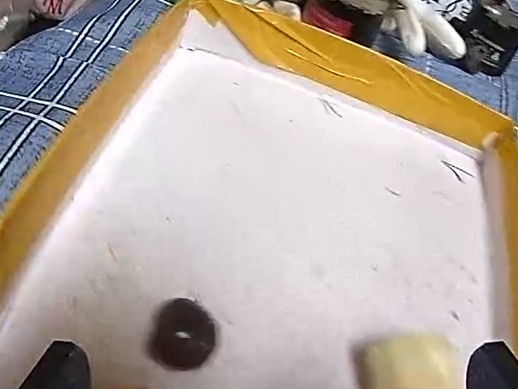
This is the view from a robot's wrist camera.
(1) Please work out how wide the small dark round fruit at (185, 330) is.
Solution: Somewhere near 0.025m.
